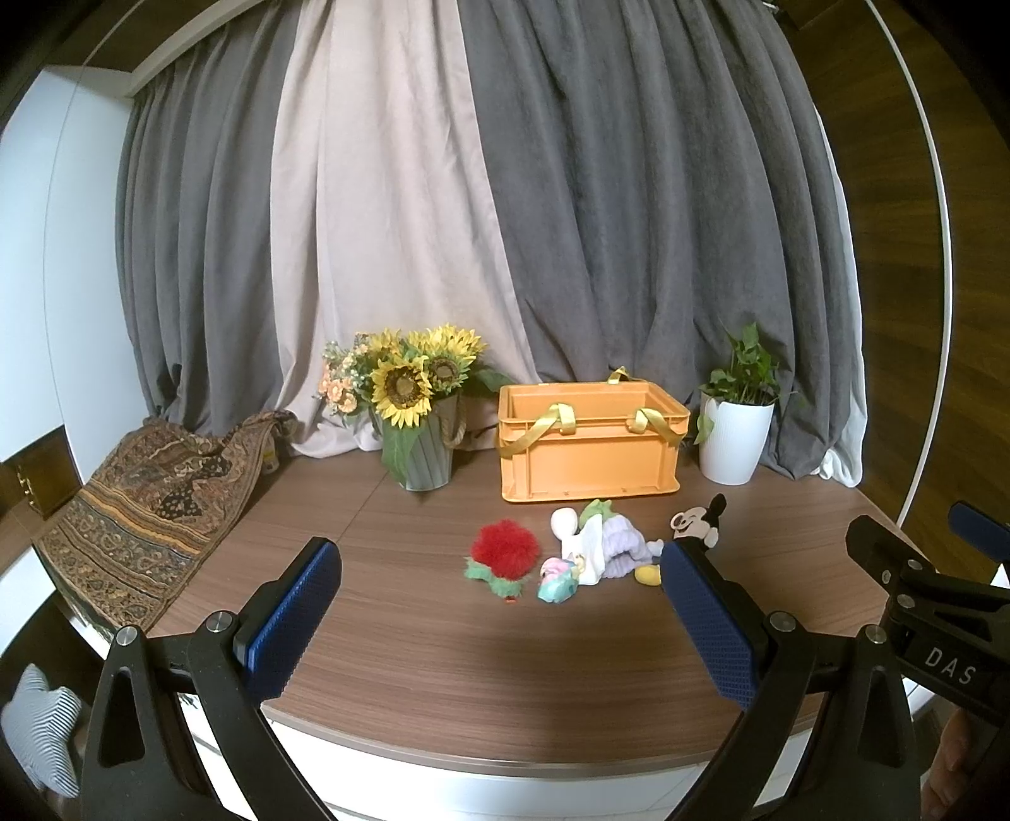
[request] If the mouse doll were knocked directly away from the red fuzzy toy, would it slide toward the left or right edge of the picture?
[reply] Right
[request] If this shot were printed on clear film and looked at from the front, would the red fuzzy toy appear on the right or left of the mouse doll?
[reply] Left
